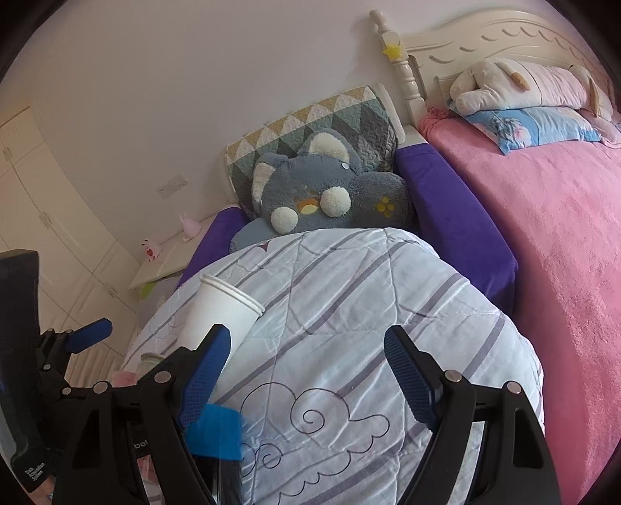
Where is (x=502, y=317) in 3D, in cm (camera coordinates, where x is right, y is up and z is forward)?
(15.7, -4.1, 14.0)

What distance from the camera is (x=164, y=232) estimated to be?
1463 mm

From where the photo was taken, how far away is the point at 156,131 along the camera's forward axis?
943 mm

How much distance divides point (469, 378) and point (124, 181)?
180.2cm

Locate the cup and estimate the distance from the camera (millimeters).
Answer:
(223, 315), 206 millimeters

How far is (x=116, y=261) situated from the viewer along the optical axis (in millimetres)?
1553

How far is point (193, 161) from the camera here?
1073 millimetres

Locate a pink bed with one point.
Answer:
(563, 218)

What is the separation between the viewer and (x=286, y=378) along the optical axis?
7.35 inches

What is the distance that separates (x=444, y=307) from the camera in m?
0.165

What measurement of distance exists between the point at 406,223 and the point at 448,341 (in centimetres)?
52.4

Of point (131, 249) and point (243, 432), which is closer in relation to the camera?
point (243, 432)

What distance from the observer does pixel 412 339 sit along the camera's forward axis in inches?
6.36

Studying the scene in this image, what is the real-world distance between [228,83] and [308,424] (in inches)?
45.43

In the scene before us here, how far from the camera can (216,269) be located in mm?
362

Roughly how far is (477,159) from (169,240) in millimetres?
1733

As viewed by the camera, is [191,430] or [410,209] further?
[410,209]

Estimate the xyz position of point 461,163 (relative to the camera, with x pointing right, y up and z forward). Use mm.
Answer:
(430, 284, 515)

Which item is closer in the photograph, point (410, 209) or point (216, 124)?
point (410, 209)
